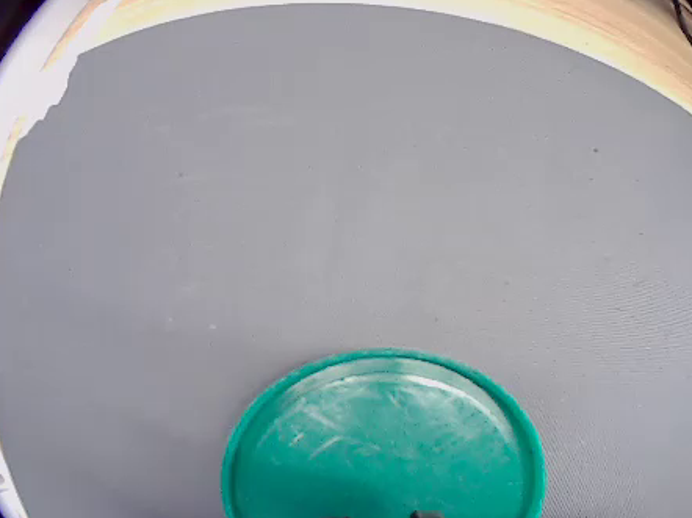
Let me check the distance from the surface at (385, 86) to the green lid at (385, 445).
9.8 cm

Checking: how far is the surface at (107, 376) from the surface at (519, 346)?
12.2 cm

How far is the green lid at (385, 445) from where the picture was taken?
9.9 cm

